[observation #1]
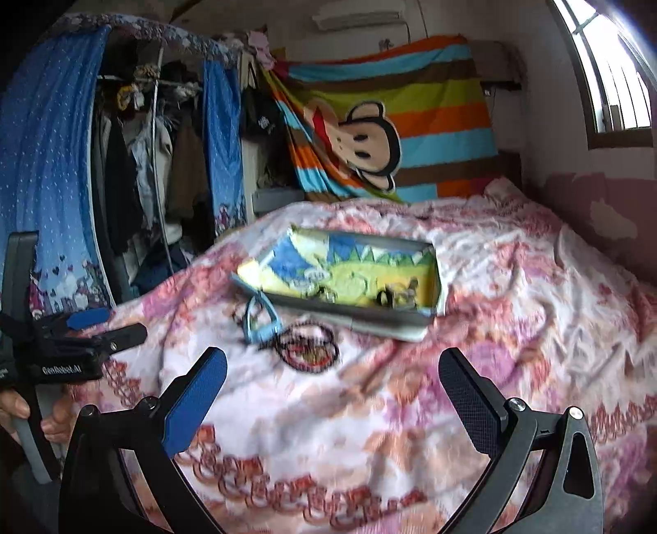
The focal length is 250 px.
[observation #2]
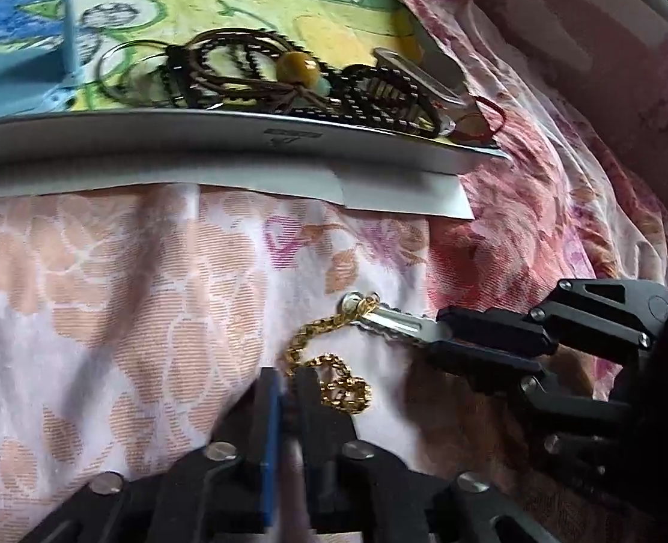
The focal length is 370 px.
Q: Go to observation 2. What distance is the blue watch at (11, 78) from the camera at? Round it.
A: 3 inches.
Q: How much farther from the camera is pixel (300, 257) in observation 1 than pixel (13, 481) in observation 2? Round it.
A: 20 inches.
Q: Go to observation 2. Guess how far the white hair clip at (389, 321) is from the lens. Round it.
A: 6 inches.
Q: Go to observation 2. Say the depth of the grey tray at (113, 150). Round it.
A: 4 inches.
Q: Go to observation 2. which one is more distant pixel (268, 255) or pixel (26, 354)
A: Pixel (268, 255).
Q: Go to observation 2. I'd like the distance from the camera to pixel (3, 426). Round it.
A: 2 inches.
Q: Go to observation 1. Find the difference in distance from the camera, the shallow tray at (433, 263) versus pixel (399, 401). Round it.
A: 10 inches.
